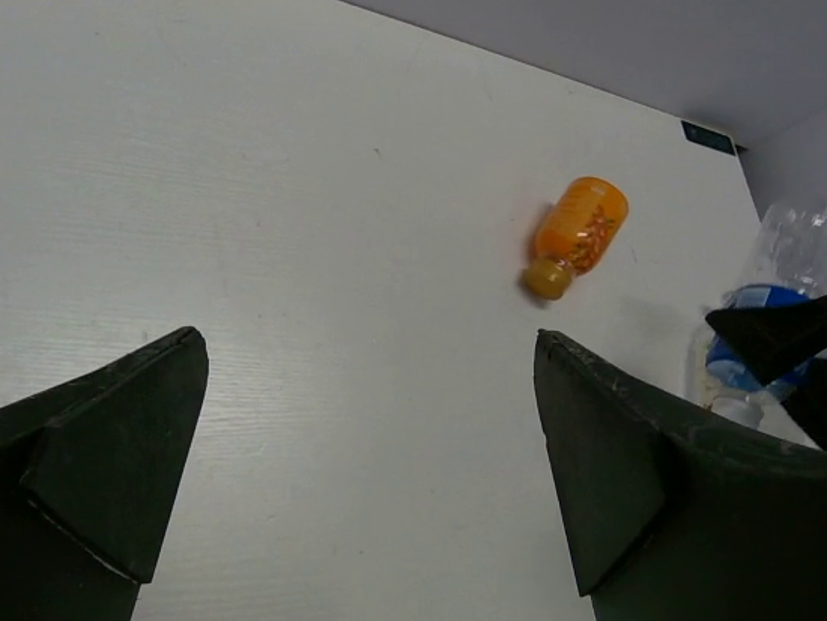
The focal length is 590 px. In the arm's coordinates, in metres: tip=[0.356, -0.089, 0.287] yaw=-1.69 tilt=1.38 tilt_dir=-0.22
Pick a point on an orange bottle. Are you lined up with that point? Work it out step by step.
Orange bottle: pixel (575, 233)
Where the gripper would land, going straight down: (175, 477)
Offset right in the image: about 0.300 m
Offset up in the image: about 0.223 m
Image right, in the arm's axes = (cos(yaw), sin(yaw)) = (cos(-1.69), sin(-1.69)) = (-0.119, -0.993)
Image up, in the arm's axes = (-sin(yaw), cos(yaw)) = (0.993, -0.119)
Move = offset right * image right + offset up * image up = 0.300 * (-0.119, -0.993) + 0.223 * (0.993, -0.119) = (0.186, -0.324) m
Target = tip + move = (0.356, -0.089) + (0.186, -0.324) = (0.542, -0.413) m
Distance to move = sqrt(0.186^2 + (-0.324)^2) = 0.374 m
Lined up (within 0.02 m)? 0.374 >= 0.02, so no
